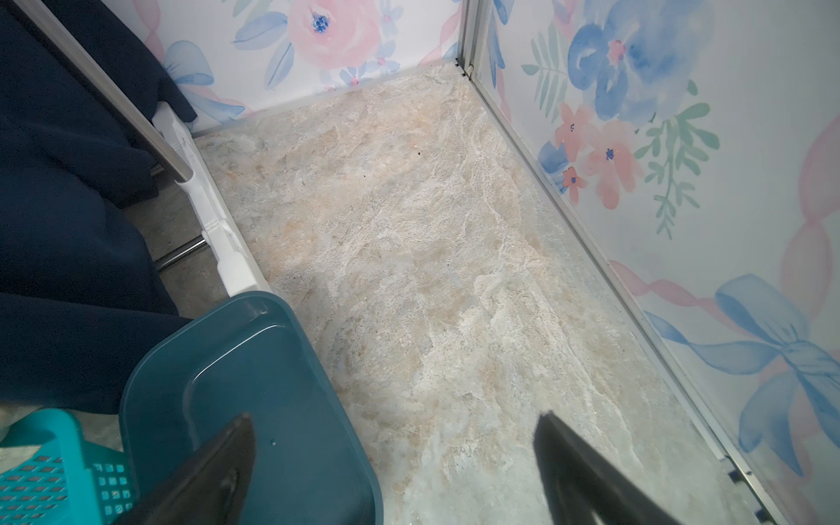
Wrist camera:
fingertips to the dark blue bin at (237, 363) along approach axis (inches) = 7.1
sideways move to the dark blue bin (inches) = left 7.2
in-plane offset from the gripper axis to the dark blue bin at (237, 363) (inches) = left 7.2, then down 5.9
